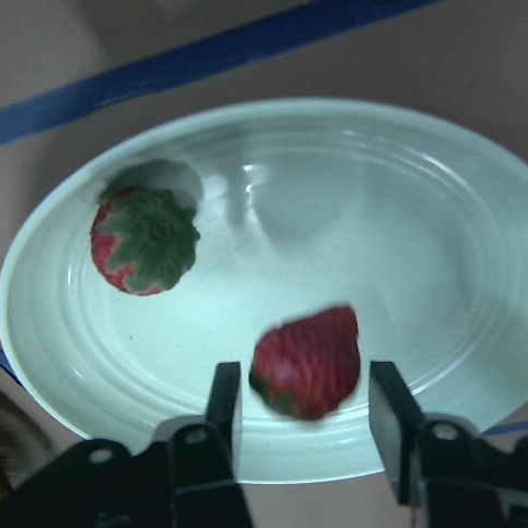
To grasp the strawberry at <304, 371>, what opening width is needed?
33 mm

